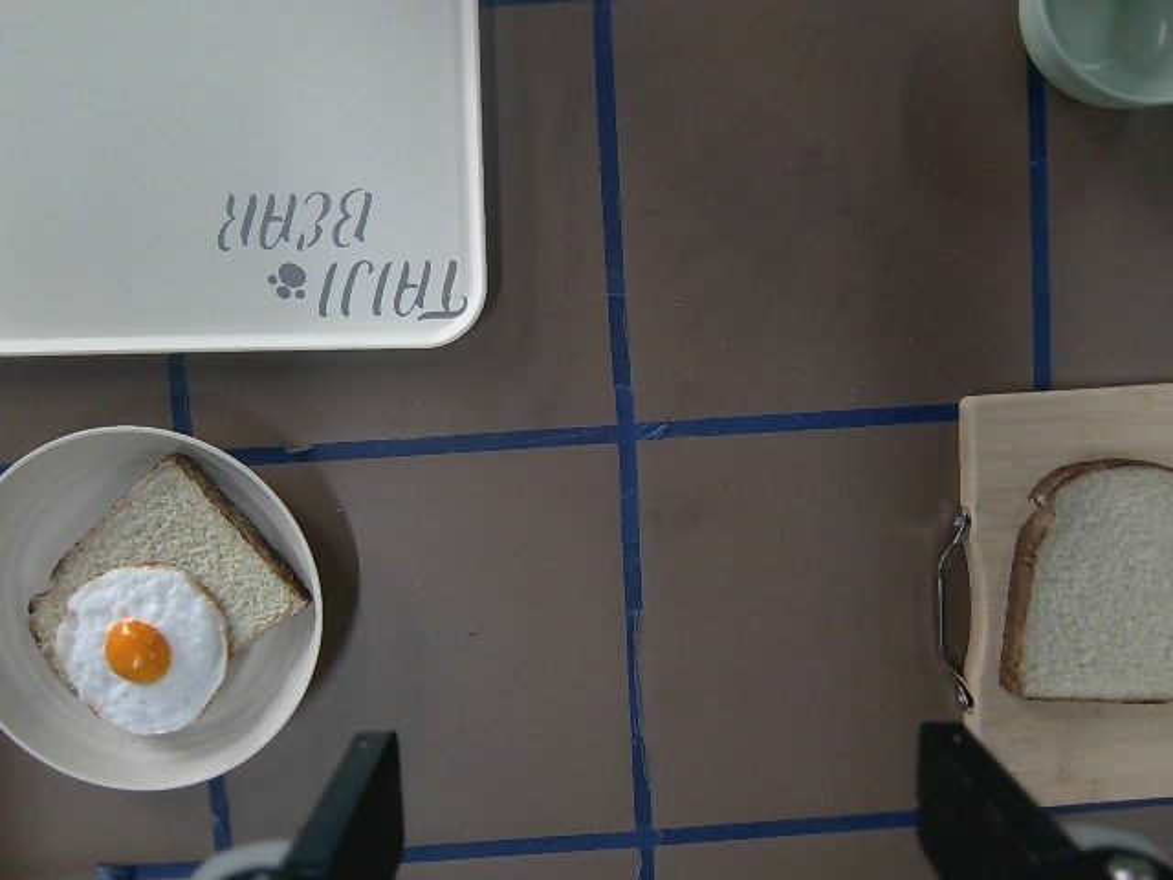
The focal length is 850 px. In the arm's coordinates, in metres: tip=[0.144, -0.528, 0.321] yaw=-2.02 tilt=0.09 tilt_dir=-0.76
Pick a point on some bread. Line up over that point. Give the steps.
Bread: at (1089, 604)
Spot straight below the gripper: (598, 530)
Gap right in the picture: about 0.267 m
Gap up in the picture: about -0.045 m
Picture right, in the arm's axes = (cos(yaw), sin(yaw)) = (cos(-2.02), sin(-2.02)) = (-0.434, -0.901)
Picture up, in the arm's axes = (-sin(yaw), cos(yaw)) = (0.901, -0.434)
Move = gap right * picture right + gap up * picture up = 0.267 * (-0.434, -0.901) + (-0.045) * (0.901, -0.434) = (-0.156, -0.221) m
Goal = tip + move = (0.144, -0.528) + (-0.156, -0.221) = (-0.012, -0.749) m
Length of the move = sqrt((-0.156)^2 + (-0.221)^2) = 0.271 m
Lined up before the move (within 0.02 m)? 0.271 >= 0.02, so no
